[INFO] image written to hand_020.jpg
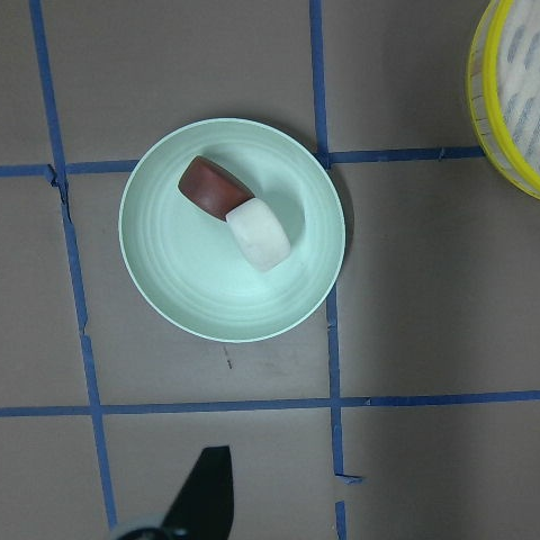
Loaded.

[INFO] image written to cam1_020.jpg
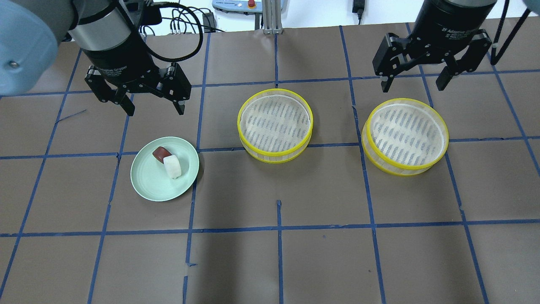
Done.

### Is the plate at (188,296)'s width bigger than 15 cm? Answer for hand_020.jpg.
Yep.

